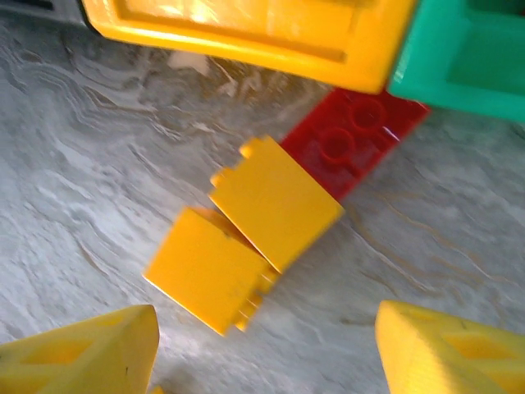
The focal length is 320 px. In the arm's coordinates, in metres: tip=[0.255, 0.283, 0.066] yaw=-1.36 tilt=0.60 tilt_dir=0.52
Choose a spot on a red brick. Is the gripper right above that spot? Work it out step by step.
Red brick: at (357, 135)
Where the gripper would land: (289, 291)
Gap right in the picture ≈ 0.030 m
Gap up in the picture ≈ 0.061 m
Picture right, in the arm's axes = (cos(yaw), sin(yaw)) = (cos(-1.36), sin(-1.36)) = (0.209, -0.978)
Picture up, in the arm's axes = (-sin(yaw), cos(yaw)) = (0.978, 0.209)
Move = gap right * picture right + gap up * picture up = 0.030 * (0.209, -0.978) + 0.061 * (0.978, 0.209) = (0.066, -0.017) m
New position = tip + move = (0.255, 0.283) + (0.066, -0.017) = (0.321, 0.266) m
Length of the move = sqrt(0.066^2 + (-0.017)^2) = 0.068 m
Lined up (within 0.02 m)? 0.068 >= 0.02, so no
